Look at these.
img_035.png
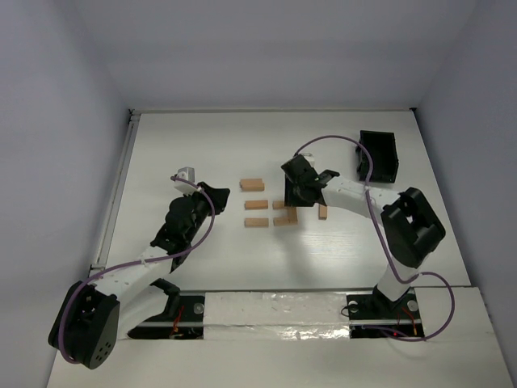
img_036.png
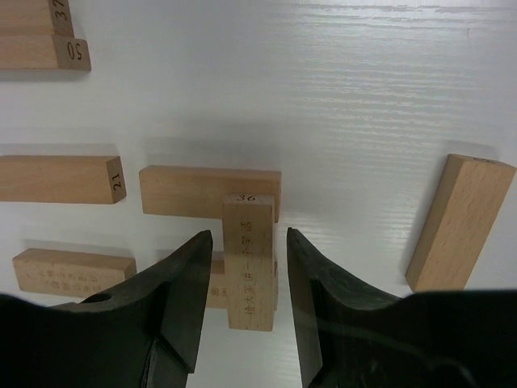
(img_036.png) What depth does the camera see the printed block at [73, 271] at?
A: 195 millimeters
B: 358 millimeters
A
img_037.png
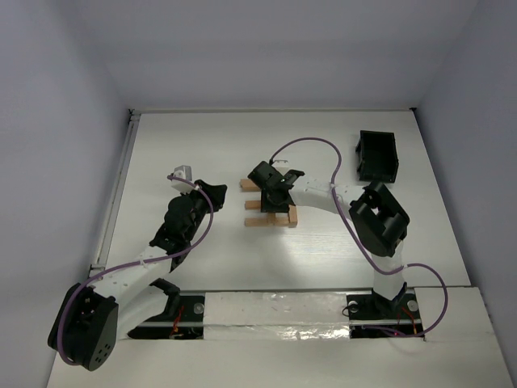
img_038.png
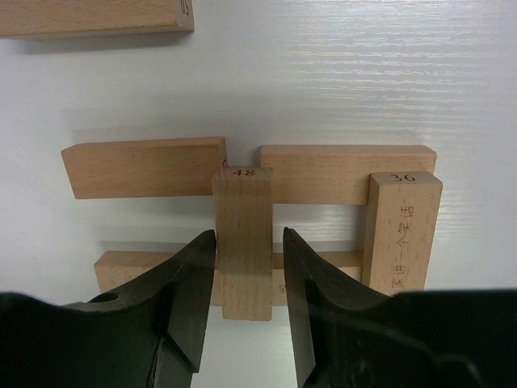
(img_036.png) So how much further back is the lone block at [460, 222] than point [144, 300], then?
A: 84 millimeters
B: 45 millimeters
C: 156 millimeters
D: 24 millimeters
A
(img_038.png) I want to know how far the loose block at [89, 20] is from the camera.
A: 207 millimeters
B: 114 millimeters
B
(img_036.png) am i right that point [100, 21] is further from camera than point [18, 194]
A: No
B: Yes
A
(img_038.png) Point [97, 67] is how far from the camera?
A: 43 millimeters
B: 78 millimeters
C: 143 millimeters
C
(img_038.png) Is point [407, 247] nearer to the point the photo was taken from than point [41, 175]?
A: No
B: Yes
B
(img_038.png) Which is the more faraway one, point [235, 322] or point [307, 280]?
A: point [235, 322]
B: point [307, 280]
A
